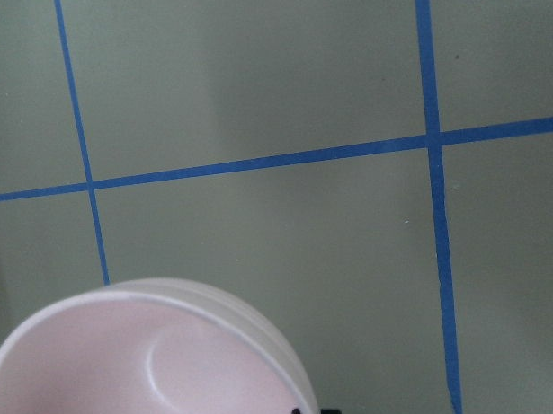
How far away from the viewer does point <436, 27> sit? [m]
0.305 m.
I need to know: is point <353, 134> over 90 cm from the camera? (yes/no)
No.
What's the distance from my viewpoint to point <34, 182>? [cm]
54.9 cm.
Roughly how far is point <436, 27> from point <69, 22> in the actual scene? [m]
0.404 m.
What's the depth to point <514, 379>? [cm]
31.3 cm.
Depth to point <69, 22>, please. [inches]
18.8 in.
